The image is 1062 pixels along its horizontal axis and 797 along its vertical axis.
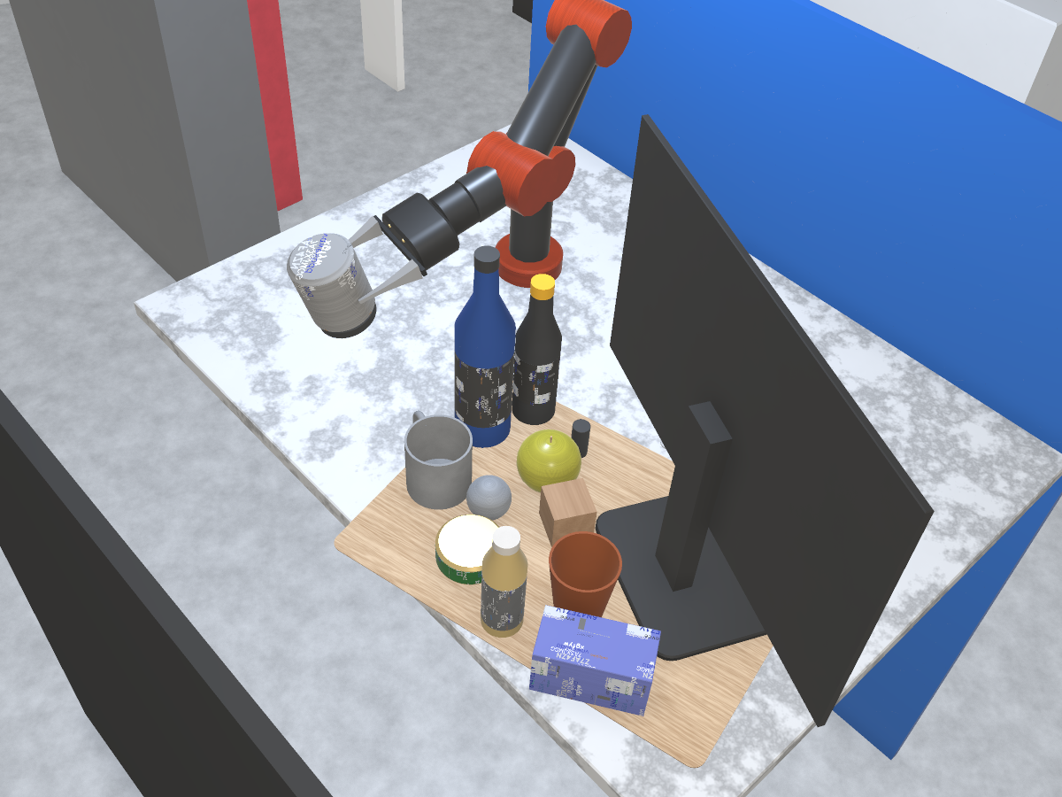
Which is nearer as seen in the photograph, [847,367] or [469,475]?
[469,475]

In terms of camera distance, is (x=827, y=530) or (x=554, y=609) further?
(x=554, y=609)

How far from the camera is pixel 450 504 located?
1.41 metres

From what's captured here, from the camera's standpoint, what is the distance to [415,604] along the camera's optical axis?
236.2 cm

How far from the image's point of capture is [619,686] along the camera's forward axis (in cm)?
119.4

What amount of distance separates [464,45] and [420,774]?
2699mm

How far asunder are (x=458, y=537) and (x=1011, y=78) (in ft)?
5.20

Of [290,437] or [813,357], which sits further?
[290,437]

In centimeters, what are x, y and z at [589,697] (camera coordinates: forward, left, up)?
(122.4, -6.5, -32.9)

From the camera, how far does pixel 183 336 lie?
63.06 inches

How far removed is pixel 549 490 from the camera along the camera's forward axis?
1.37 m

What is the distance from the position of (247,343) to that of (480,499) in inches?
18.32

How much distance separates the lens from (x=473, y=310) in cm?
133.4

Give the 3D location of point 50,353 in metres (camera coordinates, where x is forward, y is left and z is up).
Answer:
(2.815, 1.216, 0.113)

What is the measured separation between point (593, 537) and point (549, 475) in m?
0.14

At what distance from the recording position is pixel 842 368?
162.3cm

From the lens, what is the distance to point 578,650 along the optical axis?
1194mm
